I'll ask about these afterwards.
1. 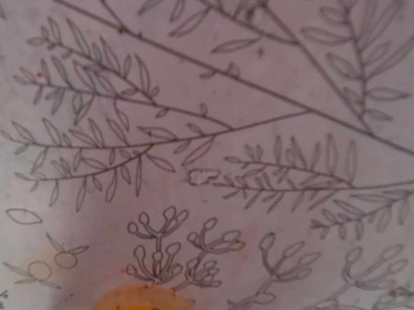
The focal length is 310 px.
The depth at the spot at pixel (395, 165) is 8.6 cm.
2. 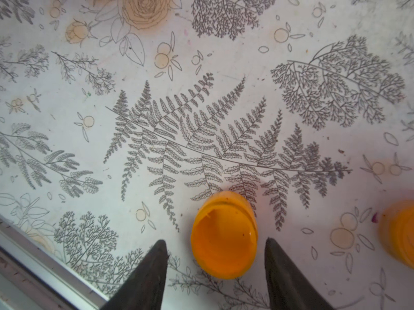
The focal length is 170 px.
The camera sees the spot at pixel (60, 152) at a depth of 12.7 cm.
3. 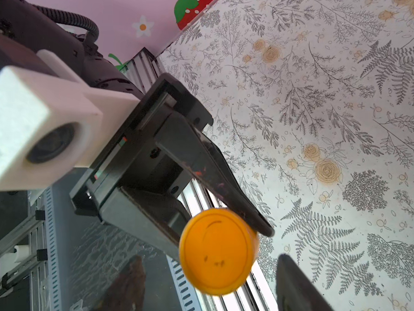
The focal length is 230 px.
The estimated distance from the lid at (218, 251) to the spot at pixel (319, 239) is 34.0 cm.
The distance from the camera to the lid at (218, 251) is 10.3 cm.
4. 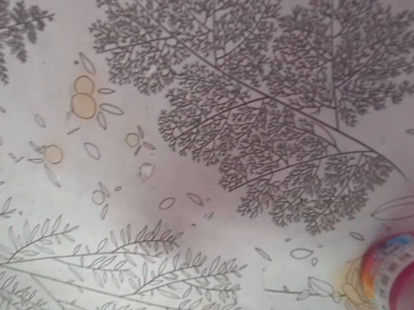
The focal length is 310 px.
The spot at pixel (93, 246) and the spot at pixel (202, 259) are 4.9 cm apart.
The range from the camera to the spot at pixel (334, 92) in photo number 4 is 13.5 cm.
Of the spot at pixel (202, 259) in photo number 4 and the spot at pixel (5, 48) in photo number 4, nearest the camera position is the spot at pixel (5, 48) in photo number 4.
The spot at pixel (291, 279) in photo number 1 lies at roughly 9.3 cm from the camera.
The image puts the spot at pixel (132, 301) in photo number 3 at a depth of 8.6 cm.
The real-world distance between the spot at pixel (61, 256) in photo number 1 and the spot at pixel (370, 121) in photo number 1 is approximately 8.0 cm.
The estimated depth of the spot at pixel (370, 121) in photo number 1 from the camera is 8.1 cm.
